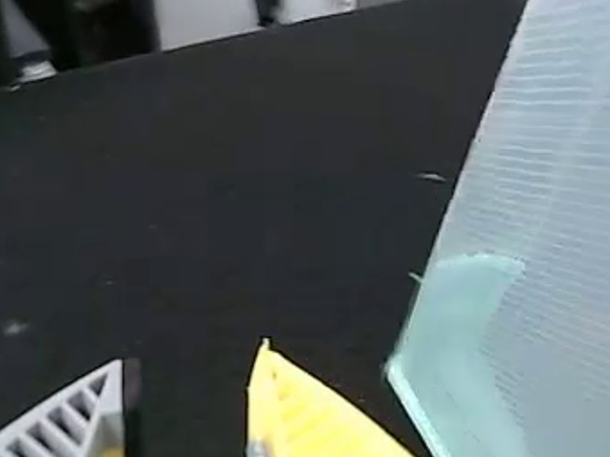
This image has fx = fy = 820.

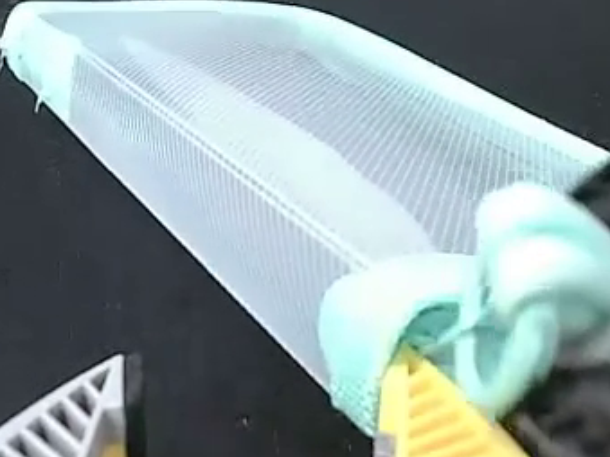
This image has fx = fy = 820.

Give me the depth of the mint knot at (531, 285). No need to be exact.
87 millimetres

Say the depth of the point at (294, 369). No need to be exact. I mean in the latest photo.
250 millimetres

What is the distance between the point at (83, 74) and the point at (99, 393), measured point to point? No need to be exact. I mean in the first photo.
353 millimetres

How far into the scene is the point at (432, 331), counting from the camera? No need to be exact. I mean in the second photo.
118 millimetres

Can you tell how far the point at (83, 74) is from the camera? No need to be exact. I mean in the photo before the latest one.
433 millimetres

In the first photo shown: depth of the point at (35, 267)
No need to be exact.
313 millimetres

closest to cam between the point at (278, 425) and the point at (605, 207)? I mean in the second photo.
the point at (605, 207)

